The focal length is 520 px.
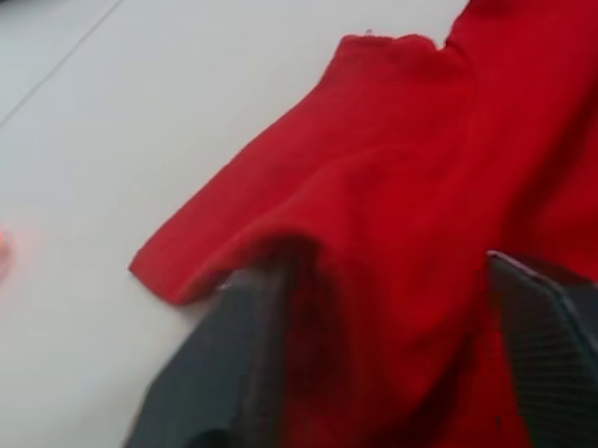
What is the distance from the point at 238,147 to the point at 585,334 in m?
0.13

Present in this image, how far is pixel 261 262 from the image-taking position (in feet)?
0.26

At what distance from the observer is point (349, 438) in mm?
85

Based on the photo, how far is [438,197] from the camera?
0.333 ft

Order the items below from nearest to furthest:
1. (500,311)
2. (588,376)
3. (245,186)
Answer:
(588,376)
(500,311)
(245,186)

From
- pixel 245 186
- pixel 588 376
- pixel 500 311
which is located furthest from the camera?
pixel 245 186

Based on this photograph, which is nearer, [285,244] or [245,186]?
[285,244]

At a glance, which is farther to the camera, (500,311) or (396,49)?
(396,49)

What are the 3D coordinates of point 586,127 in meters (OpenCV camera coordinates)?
(0.065, -0.022, 0.113)

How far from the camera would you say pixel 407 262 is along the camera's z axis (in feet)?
0.30

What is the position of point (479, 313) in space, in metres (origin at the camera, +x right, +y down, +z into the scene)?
(0.033, 0.016, 0.091)

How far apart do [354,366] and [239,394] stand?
0.089ft

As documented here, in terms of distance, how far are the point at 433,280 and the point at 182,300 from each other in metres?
0.06

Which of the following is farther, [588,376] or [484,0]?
[484,0]

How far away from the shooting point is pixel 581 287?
72mm

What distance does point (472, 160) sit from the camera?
0.11 metres

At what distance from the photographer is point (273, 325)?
7.2 cm

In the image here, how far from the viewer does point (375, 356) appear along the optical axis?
0.269ft

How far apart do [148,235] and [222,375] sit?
4.01 inches

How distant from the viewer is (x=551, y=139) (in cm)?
10.7

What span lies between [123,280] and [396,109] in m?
0.09

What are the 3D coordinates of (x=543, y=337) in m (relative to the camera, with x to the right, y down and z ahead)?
(0.035, 0.016, 0.071)
